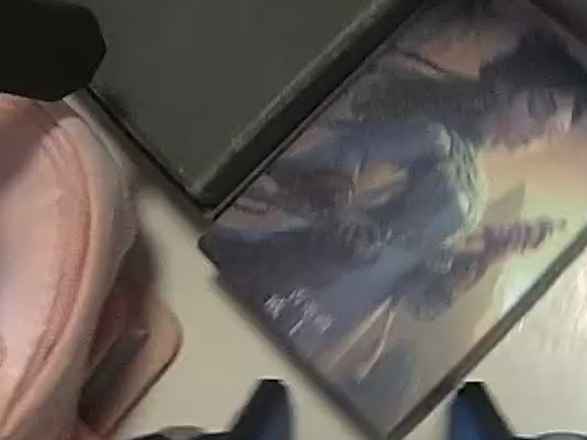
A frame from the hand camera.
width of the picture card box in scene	5.6 centimeters
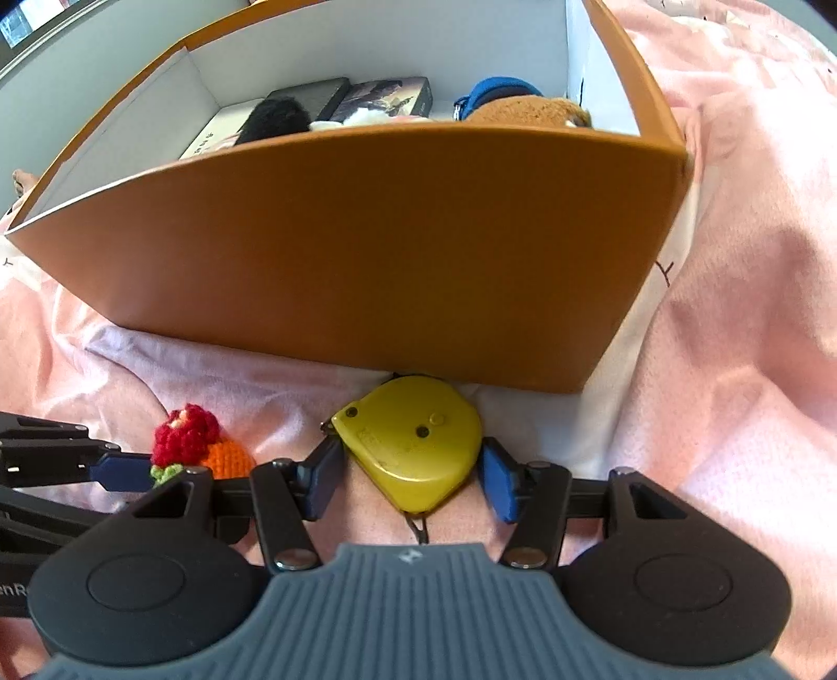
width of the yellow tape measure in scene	4.6 centimeters
